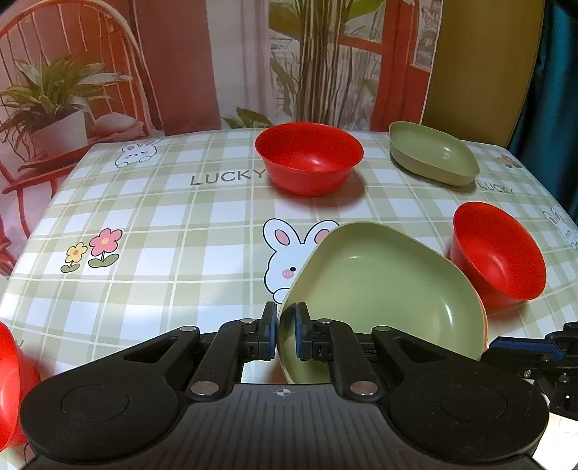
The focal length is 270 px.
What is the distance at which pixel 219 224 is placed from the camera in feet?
0.872

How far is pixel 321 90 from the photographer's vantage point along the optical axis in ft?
1.387

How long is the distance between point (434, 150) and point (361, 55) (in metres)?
0.201

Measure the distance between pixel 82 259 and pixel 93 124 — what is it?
1.061 feet

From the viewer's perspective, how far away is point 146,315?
0.196 metres

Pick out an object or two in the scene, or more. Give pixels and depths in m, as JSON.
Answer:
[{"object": "checked tablecloth", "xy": [163, 217], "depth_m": 0.271}]

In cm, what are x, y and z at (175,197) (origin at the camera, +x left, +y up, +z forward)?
(12.5, 5.3, 29.3)

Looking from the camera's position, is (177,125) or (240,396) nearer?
(240,396)

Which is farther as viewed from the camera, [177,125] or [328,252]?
[177,125]

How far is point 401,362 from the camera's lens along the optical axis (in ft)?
0.222

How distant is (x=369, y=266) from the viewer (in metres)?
0.199

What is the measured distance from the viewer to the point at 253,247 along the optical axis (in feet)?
0.808

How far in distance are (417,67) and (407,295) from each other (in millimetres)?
426

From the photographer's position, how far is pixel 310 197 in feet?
0.965

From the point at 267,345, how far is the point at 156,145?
40.2 cm

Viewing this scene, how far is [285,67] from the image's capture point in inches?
14.89

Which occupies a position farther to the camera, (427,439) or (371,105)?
(371,105)

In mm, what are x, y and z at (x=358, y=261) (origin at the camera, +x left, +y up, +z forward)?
(-57, -13, 200)
